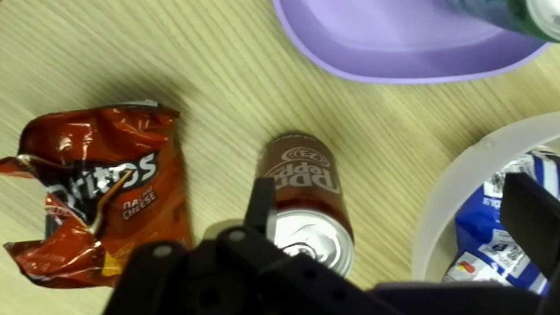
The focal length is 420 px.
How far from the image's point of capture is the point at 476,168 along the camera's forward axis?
0.734ft

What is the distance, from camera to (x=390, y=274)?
0.342 meters

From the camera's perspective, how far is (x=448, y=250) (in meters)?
0.331

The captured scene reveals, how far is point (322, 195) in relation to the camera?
21.5 cm

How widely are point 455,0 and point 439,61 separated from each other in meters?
0.042

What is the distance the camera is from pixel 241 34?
0.883 ft

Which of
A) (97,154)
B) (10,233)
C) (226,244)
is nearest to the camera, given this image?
(226,244)

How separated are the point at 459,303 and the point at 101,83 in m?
0.262

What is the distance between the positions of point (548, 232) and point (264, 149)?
0.197m

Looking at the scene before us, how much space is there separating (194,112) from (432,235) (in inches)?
6.77

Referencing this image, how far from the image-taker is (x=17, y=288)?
0.350 m

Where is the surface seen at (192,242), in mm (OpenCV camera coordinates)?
(-67, 65, 333)

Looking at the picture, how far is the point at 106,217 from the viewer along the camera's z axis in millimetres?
253

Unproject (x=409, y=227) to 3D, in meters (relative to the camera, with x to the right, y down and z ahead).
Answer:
(0.101, 0.055, 0.324)

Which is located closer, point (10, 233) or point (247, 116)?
point (247, 116)

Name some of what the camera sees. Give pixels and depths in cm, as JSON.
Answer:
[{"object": "blue-and-white foil packet", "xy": [476, 217], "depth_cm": 29.3}]

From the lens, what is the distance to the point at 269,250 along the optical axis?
0.106 meters

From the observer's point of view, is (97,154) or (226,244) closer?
(226,244)
